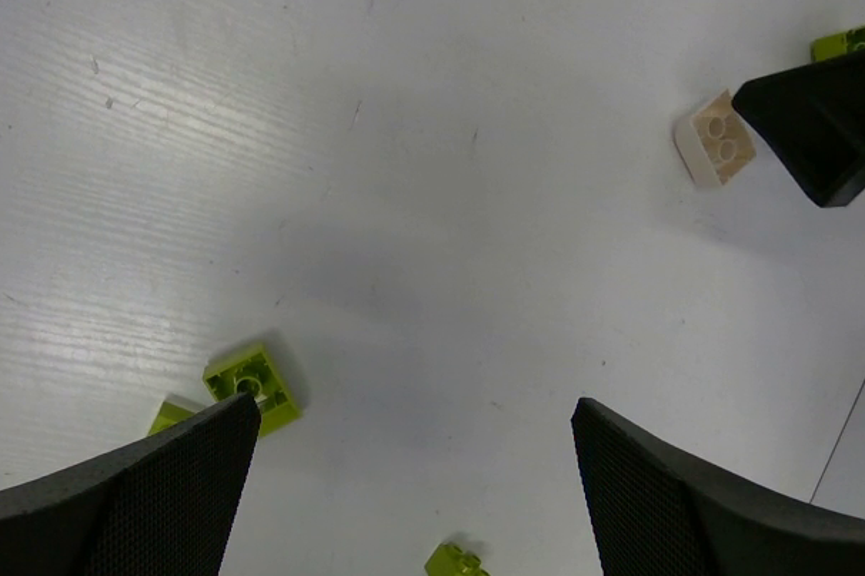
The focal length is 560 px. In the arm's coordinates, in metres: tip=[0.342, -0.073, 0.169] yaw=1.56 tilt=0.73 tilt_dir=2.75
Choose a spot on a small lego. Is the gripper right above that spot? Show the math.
Small lego: pixel (714, 141)
Where the gripper would land: (332, 309)
Offset right in the image ~ 0.218 m
Offset up in the image ~ 0.093 m
Image right, in the arm's axes = (cos(yaw), sin(yaw)) = (cos(1.56), sin(1.56)) = (0.011, 1.000)
Image up, in the arm's axes = (-sin(yaw), cos(yaw)) = (-1.000, 0.011)
Move = offset right * image right + offset up * image up = 0.218 * (0.011, 1.000) + 0.093 * (-1.000, 0.011) = (-0.091, 0.219) m
Target = tip + move = (0.342, -0.073) + (-0.091, 0.219) = (0.251, 0.146) m
Length of the move = sqrt((-0.091)**2 + 0.219**2) = 0.237 m
Lined up (within 0.02 m)? 0.237 >= 0.02, so no
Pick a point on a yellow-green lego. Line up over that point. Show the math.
Yellow-green lego: pixel (454, 569)
Where the gripper would land: (332, 309)
Offset right in the image ~ 0.065 m
Offset up in the image ~ -0.156 m
Image right, in the arm's axes = (cos(yaw), sin(yaw)) = (cos(1.56), sin(1.56)) = (0.011, 1.000)
Image up, in the arm's axes = (-sin(yaw), cos(yaw)) = (-1.000, 0.011)
Move = offset right * image right + offset up * image up = 0.065 * (0.011, 1.000) + (-0.156) * (-1.000, 0.011) = (0.157, 0.063) m
Target = tip + move = (0.342, -0.073) + (0.157, 0.063) = (0.499, -0.010) m
Length of the move = sqrt(0.157**2 + 0.063**2) = 0.169 m
Lined up already (within 0.02 m)? 0.169 >= 0.02, so no
